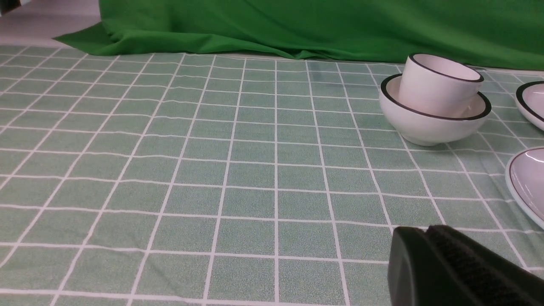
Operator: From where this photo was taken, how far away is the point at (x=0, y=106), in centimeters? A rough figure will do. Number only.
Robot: 43
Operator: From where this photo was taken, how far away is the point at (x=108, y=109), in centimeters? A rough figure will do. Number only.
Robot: 44
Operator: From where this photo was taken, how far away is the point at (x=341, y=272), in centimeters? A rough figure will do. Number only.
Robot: 28
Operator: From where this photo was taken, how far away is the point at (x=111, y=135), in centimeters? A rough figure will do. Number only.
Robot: 40
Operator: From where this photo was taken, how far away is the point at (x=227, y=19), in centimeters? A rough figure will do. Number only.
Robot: 59
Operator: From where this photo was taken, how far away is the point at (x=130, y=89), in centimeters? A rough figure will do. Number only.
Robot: 48
